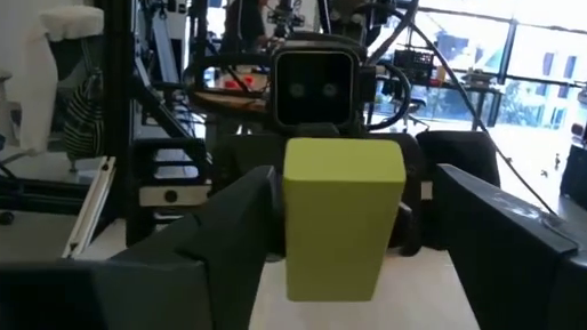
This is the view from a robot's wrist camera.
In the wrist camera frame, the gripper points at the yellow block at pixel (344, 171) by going up.
